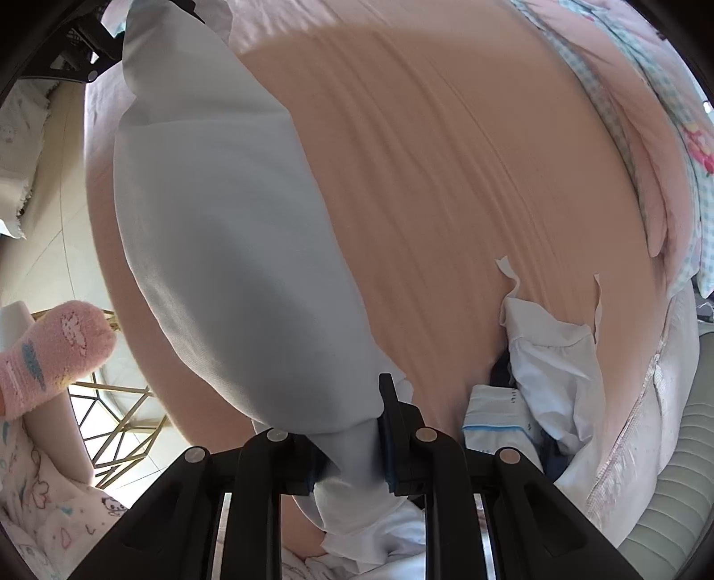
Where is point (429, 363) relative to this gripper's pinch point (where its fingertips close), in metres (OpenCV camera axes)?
(0.052, 0.004, 0.061)

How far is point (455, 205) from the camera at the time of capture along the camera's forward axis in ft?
0.651

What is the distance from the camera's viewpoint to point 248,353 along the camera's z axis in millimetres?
85

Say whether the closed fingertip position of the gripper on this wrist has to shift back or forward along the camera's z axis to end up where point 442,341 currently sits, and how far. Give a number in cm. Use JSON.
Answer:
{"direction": "forward", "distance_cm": 6.4}

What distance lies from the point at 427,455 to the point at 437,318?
0.435 ft

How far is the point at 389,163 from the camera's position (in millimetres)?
187

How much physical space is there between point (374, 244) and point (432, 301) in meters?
0.058

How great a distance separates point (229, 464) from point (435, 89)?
0.320m

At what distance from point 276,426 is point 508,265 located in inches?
8.50

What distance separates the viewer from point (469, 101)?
0.209 metres

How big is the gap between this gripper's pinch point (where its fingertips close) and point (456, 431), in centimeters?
12.1

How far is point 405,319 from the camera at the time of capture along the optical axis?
0.613ft

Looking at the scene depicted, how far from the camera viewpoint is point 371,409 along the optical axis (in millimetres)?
92

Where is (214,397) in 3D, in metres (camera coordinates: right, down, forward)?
(-0.094, 0.060, 0.158)

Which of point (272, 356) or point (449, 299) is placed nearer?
point (272, 356)

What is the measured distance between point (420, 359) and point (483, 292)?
0.247ft

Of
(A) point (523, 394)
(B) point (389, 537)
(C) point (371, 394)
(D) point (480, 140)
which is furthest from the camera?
(D) point (480, 140)

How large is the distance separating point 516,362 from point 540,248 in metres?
0.120

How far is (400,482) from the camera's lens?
66mm

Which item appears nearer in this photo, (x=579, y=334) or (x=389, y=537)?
(x=389, y=537)

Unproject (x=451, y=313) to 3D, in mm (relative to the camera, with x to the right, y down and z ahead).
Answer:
(71, 4, 195)

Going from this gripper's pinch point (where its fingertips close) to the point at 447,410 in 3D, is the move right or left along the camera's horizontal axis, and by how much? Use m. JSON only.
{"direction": "right", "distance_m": 0.070}

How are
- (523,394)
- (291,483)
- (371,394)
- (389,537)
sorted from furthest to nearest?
(523,394) → (389,537) → (371,394) → (291,483)

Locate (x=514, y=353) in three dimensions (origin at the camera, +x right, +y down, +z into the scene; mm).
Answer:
(128, 37, 193)

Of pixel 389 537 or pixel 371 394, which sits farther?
pixel 389 537

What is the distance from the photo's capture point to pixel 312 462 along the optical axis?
0.075 meters

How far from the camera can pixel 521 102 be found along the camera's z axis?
232 mm
